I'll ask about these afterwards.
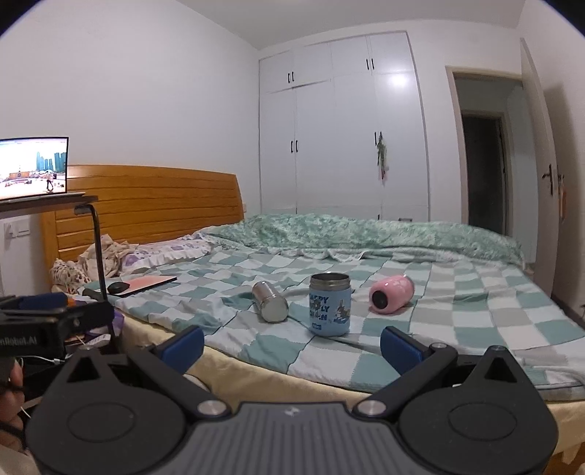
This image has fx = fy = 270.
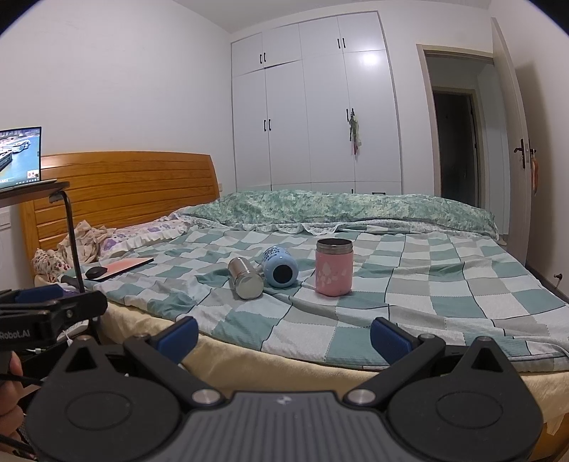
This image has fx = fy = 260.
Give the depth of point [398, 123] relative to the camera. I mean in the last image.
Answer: 197 cm
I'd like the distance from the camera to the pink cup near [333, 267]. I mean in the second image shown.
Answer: 54 cm
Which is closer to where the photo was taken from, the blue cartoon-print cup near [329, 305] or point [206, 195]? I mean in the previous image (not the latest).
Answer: the blue cartoon-print cup near [329, 305]
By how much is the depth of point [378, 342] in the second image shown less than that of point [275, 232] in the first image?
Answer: 143 cm
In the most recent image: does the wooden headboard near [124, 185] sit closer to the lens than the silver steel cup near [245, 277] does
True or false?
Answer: false
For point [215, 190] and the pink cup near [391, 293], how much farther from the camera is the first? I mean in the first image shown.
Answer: 157 cm
